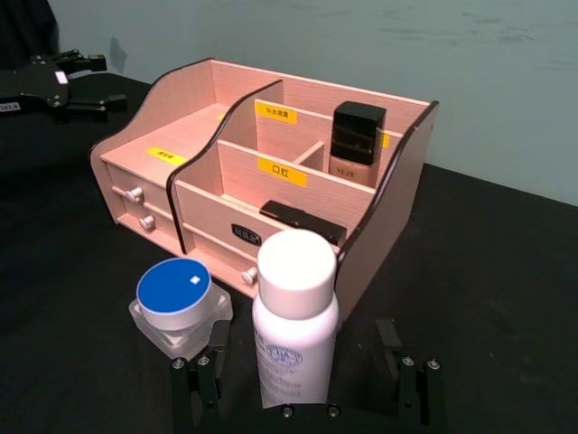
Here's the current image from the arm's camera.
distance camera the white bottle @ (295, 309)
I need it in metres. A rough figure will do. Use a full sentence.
From the viewpoint of this photo, the white bottle @ (295, 309) is 0.15 m away.

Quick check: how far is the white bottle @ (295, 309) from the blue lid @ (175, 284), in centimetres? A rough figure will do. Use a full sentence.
distance from the white bottle @ (295, 309) to the blue lid @ (175, 284) is roughly 13 cm

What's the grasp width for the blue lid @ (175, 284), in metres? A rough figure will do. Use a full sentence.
A grasp on the blue lid @ (175, 284) requires a jaw opening of about 0.05 m.

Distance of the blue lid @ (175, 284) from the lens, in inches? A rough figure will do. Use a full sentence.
The range from the camera to the blue lid @ (175, 284) is 10 in.

